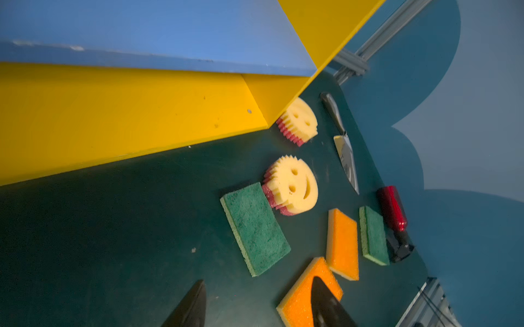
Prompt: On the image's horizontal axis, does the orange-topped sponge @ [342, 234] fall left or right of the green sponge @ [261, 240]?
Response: right

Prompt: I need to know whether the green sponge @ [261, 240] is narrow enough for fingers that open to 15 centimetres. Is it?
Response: Yes.

